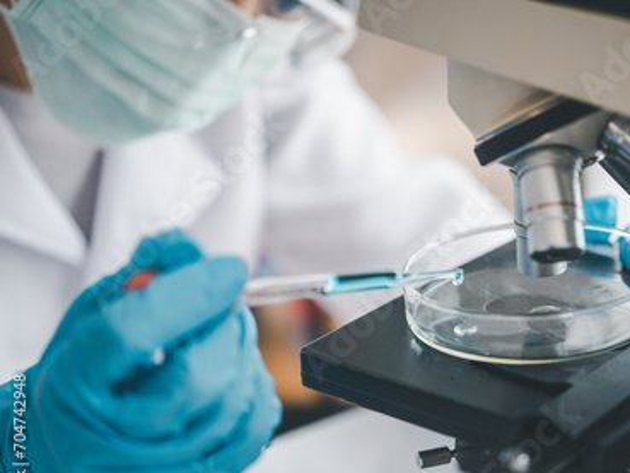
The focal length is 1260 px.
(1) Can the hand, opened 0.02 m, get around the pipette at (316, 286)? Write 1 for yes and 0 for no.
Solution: 1
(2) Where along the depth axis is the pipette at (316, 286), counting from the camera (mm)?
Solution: 440 mm
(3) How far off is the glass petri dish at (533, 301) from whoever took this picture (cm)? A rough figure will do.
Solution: 48 cm
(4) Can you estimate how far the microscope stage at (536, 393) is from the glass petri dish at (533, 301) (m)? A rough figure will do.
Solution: 0.06 m
